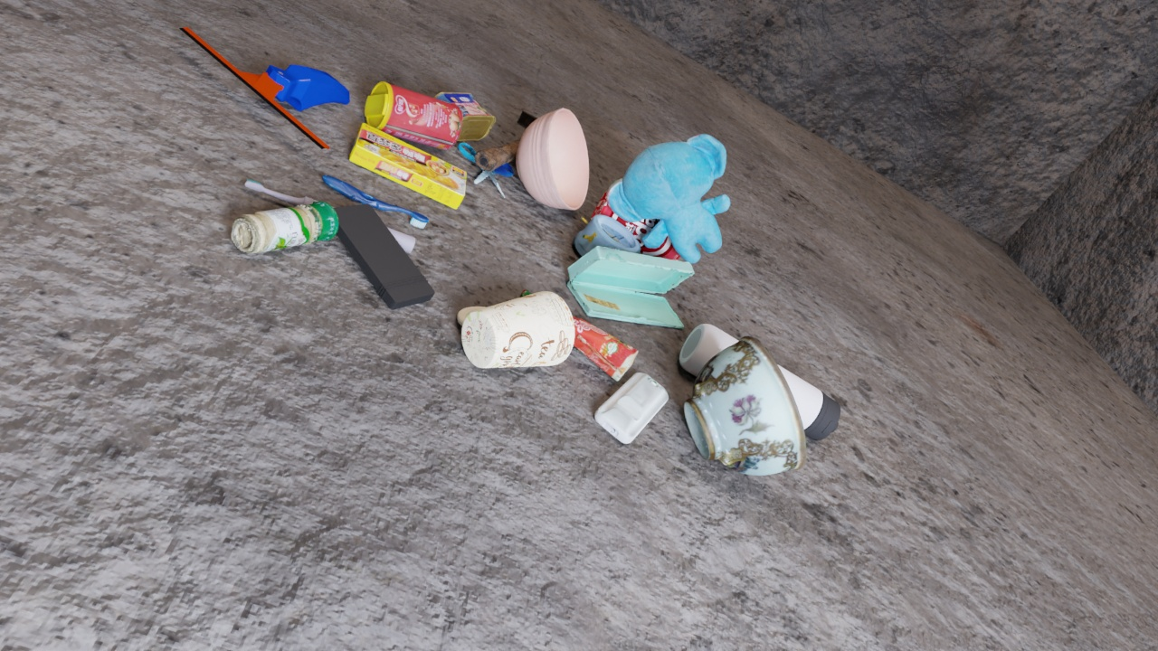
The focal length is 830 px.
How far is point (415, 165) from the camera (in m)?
1.079
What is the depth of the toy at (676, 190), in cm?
121.4
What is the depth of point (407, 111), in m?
1.135
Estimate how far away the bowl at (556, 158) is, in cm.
124.3
